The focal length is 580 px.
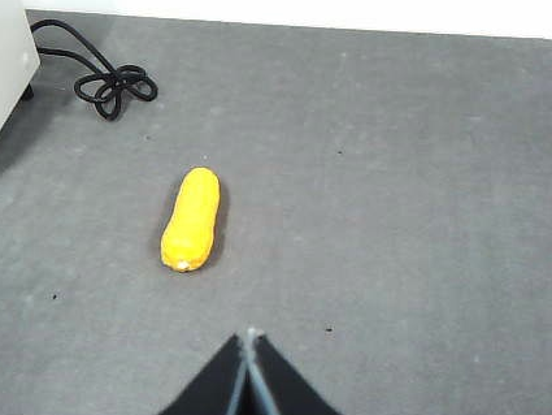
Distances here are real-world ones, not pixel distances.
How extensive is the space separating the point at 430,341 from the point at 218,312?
182mm

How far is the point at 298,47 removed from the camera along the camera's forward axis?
0.831 metres

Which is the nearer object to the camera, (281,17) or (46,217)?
(46,217)

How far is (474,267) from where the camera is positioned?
55.7 cm

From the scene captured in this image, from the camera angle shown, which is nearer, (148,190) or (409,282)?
(409,282)

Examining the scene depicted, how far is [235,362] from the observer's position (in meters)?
0.110

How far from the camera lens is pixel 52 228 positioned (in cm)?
57.1

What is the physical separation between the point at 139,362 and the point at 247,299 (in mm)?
108

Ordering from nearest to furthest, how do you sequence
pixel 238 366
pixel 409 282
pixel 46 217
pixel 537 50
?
pixel 238 366 → pixel 409 282 → pixel 46 217 → pixel 537 50

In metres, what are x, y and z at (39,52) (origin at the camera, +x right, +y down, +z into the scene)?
(-0.309, -0.202, 0.766)

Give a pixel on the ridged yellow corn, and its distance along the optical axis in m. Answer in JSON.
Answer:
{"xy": [190, 219], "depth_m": 0.536}

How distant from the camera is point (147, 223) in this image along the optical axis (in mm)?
581

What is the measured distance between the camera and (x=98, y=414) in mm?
437

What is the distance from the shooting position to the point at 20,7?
66.1 cm

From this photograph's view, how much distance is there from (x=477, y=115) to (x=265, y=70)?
273 mm

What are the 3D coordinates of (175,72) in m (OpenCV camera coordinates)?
(-0.132, -0.178, 0.776)

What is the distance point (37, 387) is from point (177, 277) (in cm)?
14.9

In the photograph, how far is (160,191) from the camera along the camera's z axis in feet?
2.014
